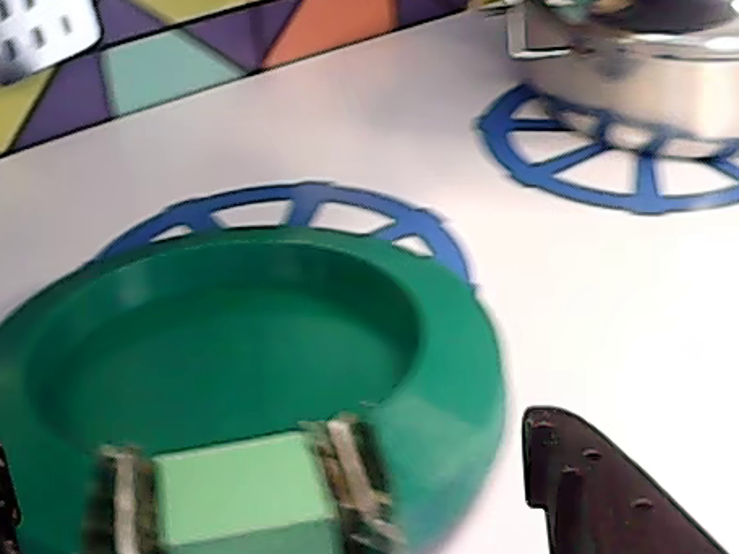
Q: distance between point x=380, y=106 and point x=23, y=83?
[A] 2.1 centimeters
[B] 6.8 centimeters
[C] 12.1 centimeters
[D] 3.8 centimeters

C

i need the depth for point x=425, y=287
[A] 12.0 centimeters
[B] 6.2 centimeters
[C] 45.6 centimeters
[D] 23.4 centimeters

D

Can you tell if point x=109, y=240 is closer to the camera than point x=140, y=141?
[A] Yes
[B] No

A

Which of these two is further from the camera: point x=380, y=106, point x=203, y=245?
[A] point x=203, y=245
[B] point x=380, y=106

B

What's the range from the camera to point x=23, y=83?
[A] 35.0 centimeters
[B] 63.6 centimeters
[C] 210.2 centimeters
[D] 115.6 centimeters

A

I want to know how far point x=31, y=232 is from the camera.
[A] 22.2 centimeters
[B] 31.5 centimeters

B

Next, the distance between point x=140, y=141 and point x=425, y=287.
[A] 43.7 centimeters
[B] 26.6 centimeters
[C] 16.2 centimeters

C

